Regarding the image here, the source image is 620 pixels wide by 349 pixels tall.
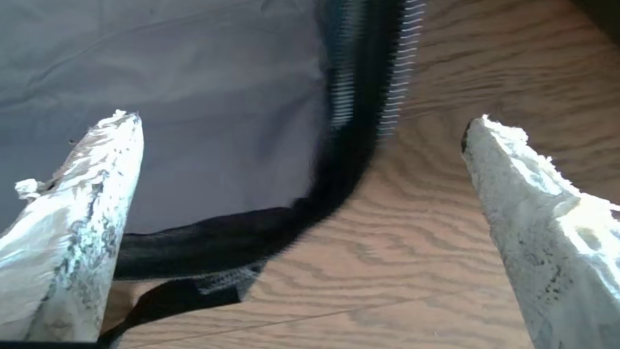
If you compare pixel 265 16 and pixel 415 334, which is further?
pixel 415 334

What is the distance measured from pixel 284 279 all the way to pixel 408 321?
0.095 m

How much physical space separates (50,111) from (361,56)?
0.814ft

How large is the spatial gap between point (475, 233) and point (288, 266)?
5.08 inches

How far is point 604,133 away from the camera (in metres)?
0.283

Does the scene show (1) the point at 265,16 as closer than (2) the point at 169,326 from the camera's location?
Yes

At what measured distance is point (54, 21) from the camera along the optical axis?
10.22 inches

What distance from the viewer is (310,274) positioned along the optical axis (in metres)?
0.327

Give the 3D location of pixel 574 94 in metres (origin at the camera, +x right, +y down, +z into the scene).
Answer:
(0.154, -0.047, 0.275)

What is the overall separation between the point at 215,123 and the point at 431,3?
147 millimetres

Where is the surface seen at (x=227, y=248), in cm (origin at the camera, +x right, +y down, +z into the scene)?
(-2.6, 2.3, 13.7)

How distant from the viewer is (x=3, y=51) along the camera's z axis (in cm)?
26.8

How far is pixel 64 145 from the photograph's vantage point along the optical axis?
0.930 feet

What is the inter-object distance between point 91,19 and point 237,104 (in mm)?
103

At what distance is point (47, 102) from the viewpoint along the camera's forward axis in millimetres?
278

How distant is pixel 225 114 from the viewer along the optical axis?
281 mm

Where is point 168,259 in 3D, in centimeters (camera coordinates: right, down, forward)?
(-4.5, 2.7, 13.8)

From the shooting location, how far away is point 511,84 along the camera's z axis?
10.82 inches

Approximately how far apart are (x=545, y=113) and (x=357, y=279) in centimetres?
16.1

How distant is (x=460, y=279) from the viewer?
32.3 cm
